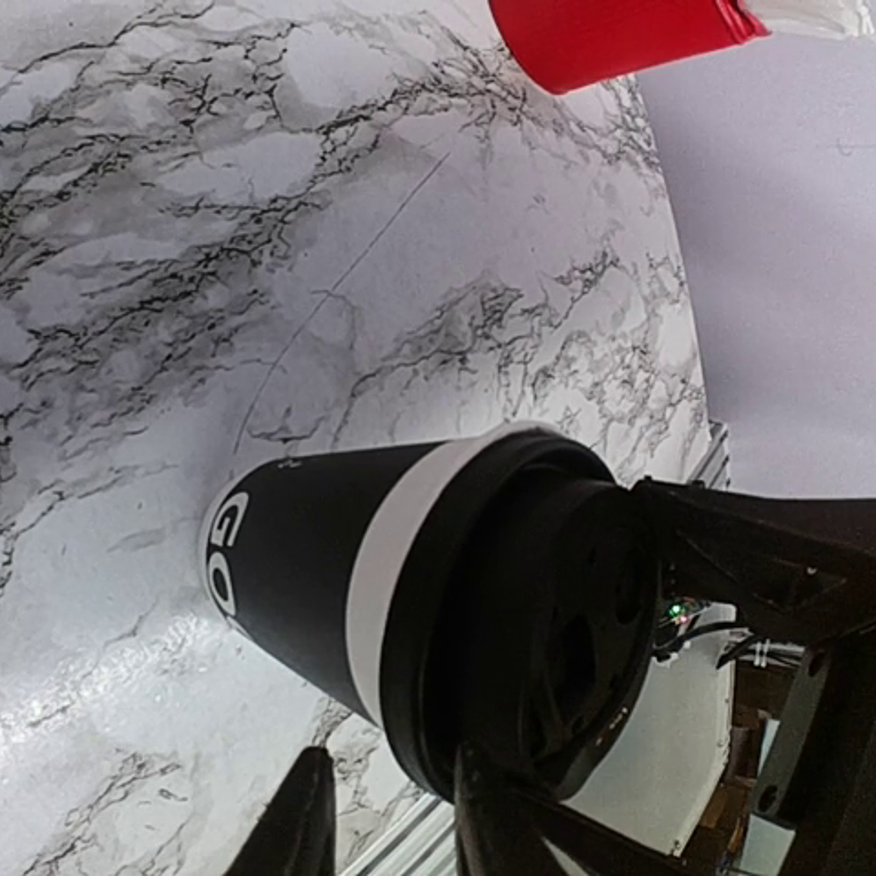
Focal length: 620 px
Does the takeout coffee seen at 314,566 sit on the left-hand side of the gripper in this picture? True or false?
True
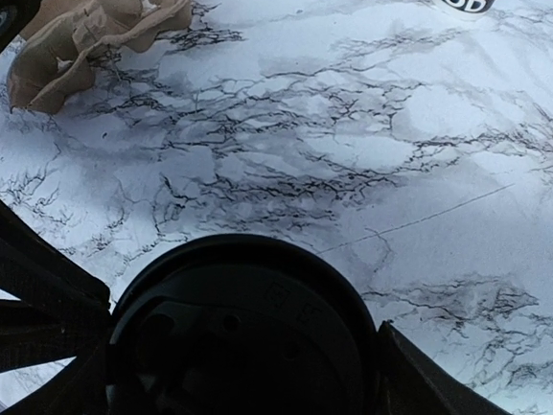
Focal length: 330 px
Does the brown cup carrier seen at 100,32 sit on the left-hand side of the gripper in this picture? True or false?
True
